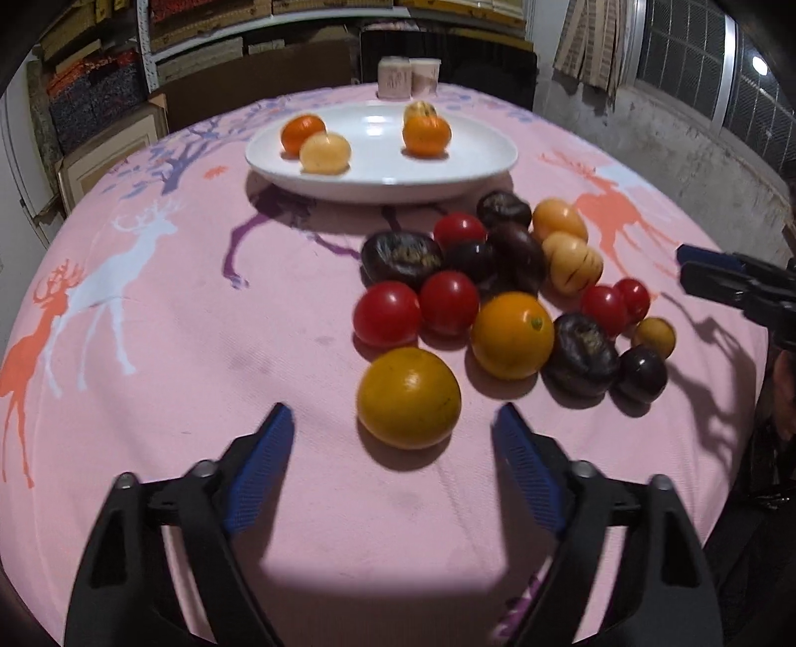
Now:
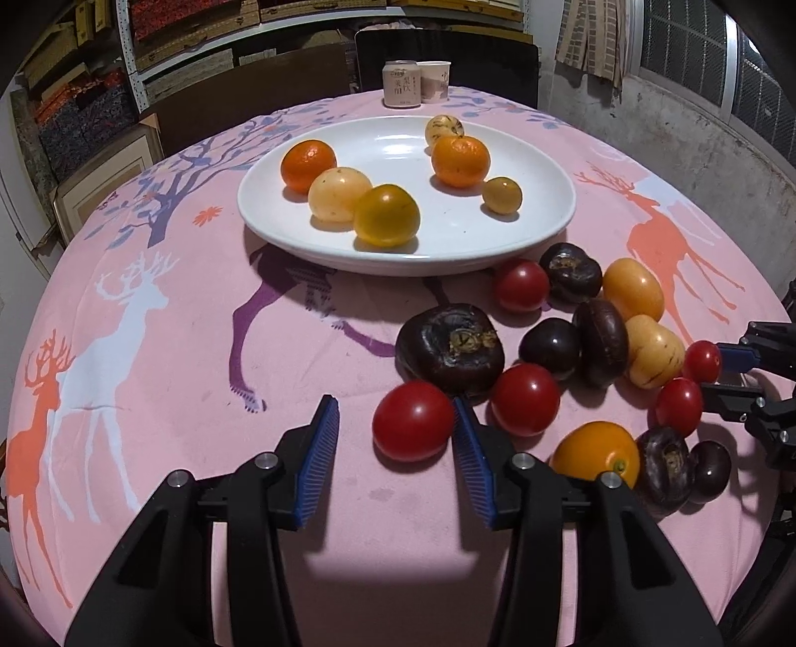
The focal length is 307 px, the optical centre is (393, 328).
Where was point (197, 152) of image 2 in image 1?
[206, 127]
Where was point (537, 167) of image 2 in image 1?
[494, 143]
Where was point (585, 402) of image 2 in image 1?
hidden
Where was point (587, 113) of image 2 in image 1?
[580, 119]
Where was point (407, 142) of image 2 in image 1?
[389, 124]
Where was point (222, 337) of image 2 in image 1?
[220, 246]
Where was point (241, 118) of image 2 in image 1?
[247, 101]
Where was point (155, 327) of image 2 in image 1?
[165, 245]
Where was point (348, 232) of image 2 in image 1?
hidden
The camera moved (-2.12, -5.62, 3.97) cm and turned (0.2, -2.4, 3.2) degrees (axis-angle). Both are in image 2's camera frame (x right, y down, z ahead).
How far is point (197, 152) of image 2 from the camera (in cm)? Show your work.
In image 1: (206, 127)
Lens distortion: too large to triangulate
Depth ≈ 39.6 cm
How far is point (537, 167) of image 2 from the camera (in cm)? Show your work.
In image 1: (494, 143)
Lens distortion: too large to triangulate
Depth ≈ 22.2 cm
